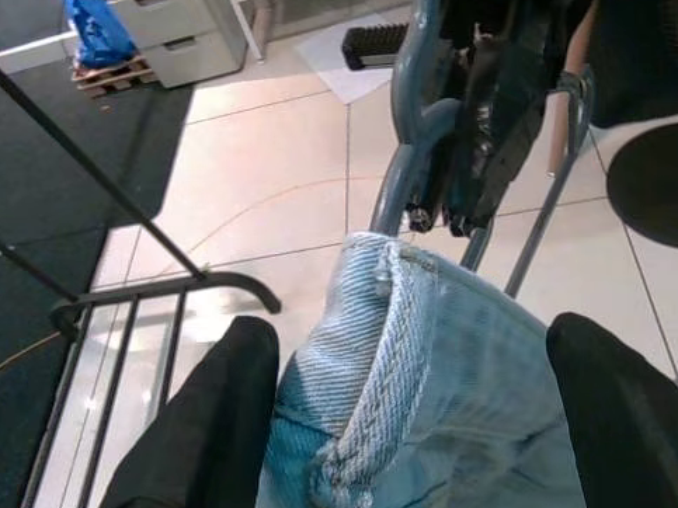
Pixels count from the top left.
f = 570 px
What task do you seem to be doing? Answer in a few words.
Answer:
Handling a denim garment
distance camera the denim hem near (379, 382)
Answer in inches. Format: JSON
Answer:
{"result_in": 3.5}
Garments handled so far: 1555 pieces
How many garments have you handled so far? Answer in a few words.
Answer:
1555 pieces
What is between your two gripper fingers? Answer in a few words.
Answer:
Light blue denim fabric
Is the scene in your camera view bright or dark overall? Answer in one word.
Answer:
Bright
Estimate depth: the surface at (178, 185). Answer in inches. Format: JSON
Answer:
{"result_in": 55.8}
